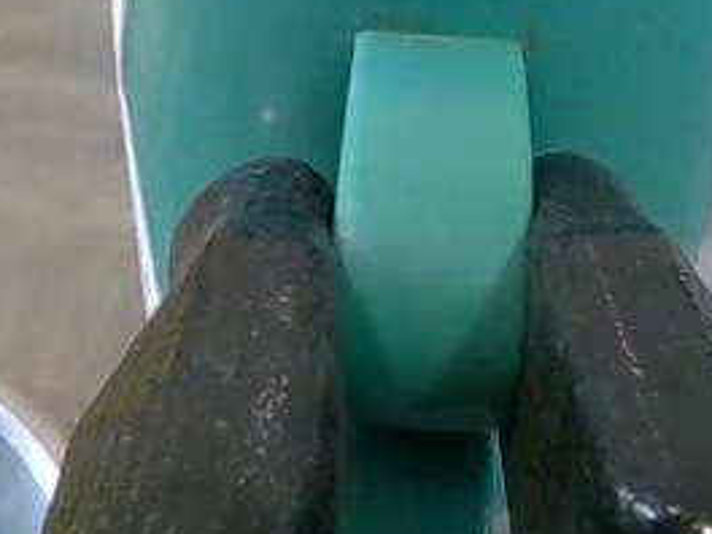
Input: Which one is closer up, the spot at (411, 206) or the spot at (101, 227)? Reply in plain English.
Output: Of the spot at (411, 206) and the spot at (101, 227), the shallower in depth is the spot at (411, 206).
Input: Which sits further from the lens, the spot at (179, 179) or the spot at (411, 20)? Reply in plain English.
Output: Of the spot at (411, 20) and the spot at (179, 179), the one farther from the camera is the spot at (179, 179).
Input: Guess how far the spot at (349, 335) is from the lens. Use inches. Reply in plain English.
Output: From where the picture was taken, the spot at (349, 335) is about 3.1 inches away.
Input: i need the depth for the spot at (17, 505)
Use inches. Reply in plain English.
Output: The estimated depth of the spot at (17, 505) from the camera is 6.1 inches.
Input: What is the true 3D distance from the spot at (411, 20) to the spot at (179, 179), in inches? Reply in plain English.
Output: The distance separating the spot at (411, 20) and the spot at (179, 179) is roughly 1.7 inches.
